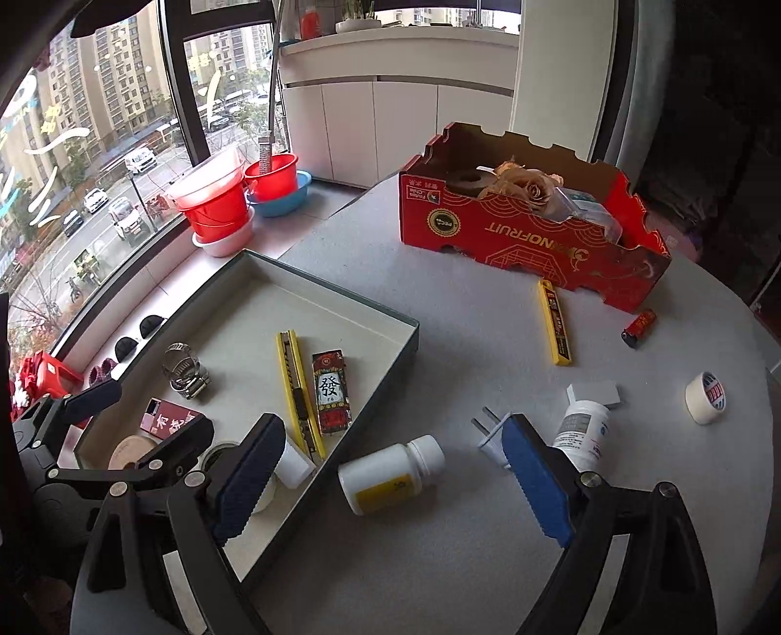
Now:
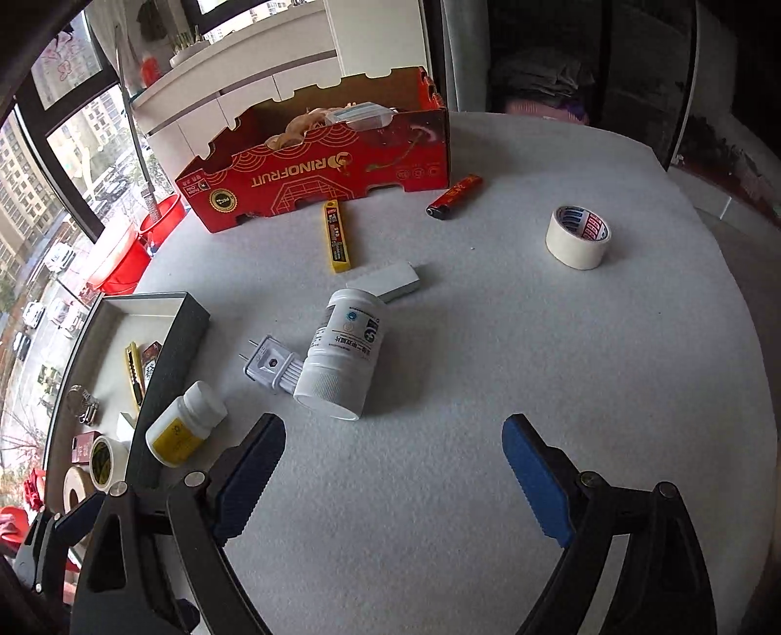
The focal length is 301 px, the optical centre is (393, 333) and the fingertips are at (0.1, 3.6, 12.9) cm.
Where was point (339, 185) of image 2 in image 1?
[561, 272]
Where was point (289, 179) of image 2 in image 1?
[525, 243]
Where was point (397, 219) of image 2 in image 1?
[596, 328]
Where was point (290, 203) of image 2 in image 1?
[508, 262]
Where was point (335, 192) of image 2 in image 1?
[553, 275]
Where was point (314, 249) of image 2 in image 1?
[528, 326]
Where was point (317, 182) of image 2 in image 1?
[546, 260]
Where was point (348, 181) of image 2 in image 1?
[570, 273]
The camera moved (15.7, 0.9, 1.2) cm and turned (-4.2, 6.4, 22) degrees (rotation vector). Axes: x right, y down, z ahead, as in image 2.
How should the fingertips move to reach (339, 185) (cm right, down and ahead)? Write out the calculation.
Same point in image 1: (561, 272)
Lens distortion: too large to triangulate
Estimated depth ≈ 27.0 cm
Right of the camera ≈ -5.5 cm
Down from the camera ≈ -14.7 cm
From the fingertips = (right, down, depth) − fingertips = (-5.5, -14.7, 27.0) − (0.1, 3.6, 12.9) = (-5.6, -18.3, 14.1) cm
Between the fingers? no
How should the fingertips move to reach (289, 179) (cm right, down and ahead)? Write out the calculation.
Same point in image 1: (525, 243)
Lens distortion: too large to triangulate
Estimated depth ≈ 25.7 cm
Right of the camera ≈ -10.4 cm
Down from the camera ≈ -15.2 cm
From the fingertips = (right, down, depth) − fingertips = (-10.4, -15.2, 25.7) − (0.1, 3.6, 12.9) = (-10.5, -18.8, 12.8) cm
Between the fingers? no
